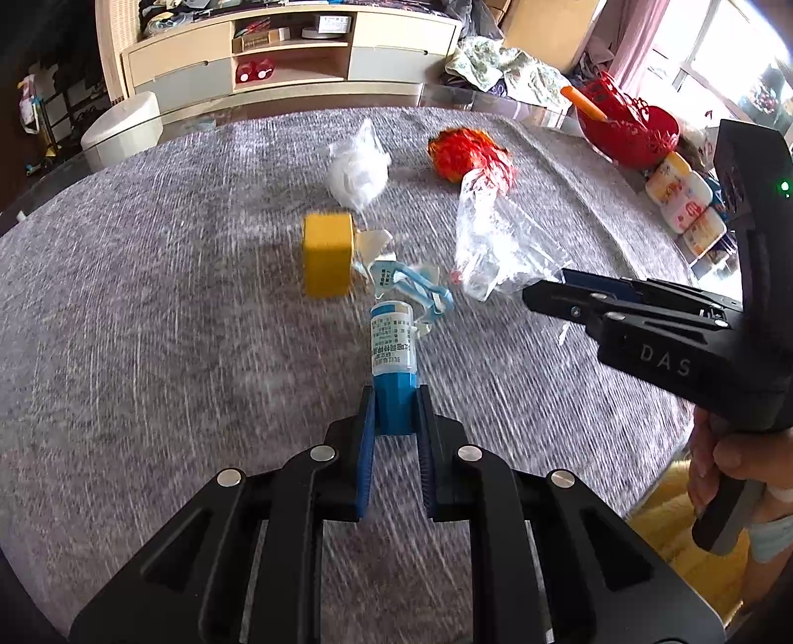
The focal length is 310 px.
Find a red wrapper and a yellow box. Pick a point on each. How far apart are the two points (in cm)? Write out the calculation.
Red wrapper: pixel (458, 150), depth: about 18.7 cm
Yellow box: pixel (326, 233), depth: about 11.9 cm
Offset across the image: about 10.9 cm
Depth offset = 18.7 - 11.9 = 6.8 cm
Distance = sqrt(offset across the image^2 + depth offset^2) = sqrt(10.9^2 + 6.8^2) = 12.8 cm
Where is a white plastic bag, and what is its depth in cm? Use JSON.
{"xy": [359, 166], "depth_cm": 15.5}
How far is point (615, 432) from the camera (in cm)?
14.0
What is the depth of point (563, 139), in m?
0.348
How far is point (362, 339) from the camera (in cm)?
14.2
